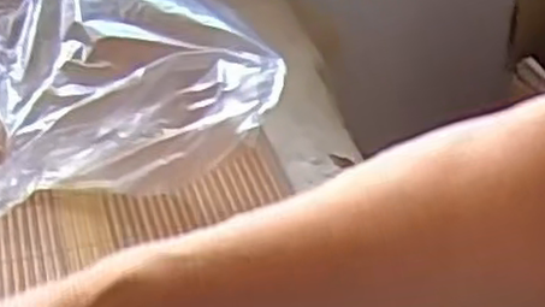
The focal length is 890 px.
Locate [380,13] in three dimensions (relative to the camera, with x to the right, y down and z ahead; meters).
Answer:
(0.175, -0.226, 1.448)

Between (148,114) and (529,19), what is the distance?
65.2cm

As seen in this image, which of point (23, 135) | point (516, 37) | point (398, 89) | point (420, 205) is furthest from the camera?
point (398, 89)

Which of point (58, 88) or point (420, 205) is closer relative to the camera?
point (420, 205)

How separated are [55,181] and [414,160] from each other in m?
0.52

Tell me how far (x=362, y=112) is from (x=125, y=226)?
2.903ft

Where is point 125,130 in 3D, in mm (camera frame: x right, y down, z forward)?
(-127, -20, 759)

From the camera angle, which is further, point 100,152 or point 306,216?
point 100,152

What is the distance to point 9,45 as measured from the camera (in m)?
0.77

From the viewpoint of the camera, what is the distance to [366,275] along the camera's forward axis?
0.998 feet

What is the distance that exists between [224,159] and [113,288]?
17.93 inches

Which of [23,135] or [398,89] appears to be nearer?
[23,135]

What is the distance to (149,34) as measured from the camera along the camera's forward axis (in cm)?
76.2

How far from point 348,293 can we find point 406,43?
4.038 ft

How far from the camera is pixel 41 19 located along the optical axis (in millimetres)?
787

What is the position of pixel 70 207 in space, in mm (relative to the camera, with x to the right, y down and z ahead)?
(-176, 47, 764)

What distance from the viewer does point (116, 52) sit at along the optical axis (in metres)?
0.75

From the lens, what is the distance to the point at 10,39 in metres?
0.78

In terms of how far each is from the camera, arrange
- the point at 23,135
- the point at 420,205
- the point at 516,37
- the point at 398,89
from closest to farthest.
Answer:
the point at 420,205
the point at 23,135
the point at 516,37
the point at 398,89

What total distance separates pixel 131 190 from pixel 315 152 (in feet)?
0.60

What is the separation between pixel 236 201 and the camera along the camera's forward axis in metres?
0.77

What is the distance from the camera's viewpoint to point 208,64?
74.9 centimetres

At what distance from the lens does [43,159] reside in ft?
2.39
